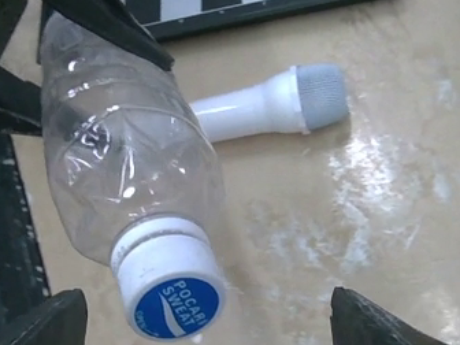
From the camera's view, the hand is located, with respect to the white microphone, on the left.
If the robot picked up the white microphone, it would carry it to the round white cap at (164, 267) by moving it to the left in the frame.
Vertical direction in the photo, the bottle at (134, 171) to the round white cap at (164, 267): down.
